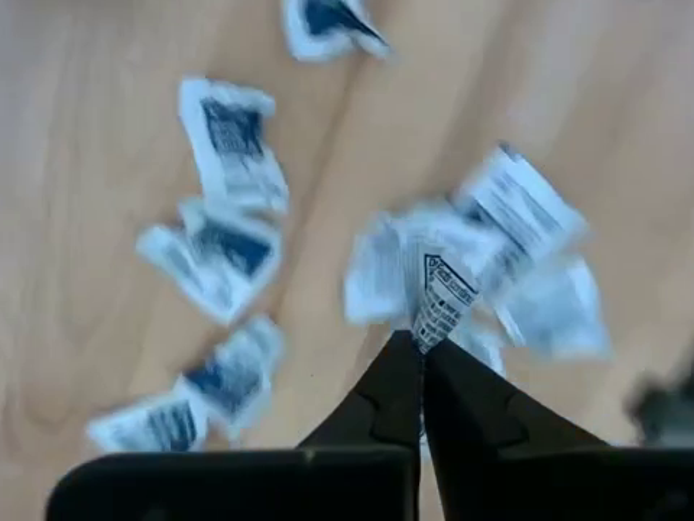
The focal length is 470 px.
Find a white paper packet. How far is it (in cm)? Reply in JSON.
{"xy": [159, 426], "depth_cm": 20.9}
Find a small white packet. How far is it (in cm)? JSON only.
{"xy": [224, 109], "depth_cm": 16.8}
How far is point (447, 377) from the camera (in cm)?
7.9
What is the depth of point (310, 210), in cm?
18.7
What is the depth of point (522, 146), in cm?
19.3
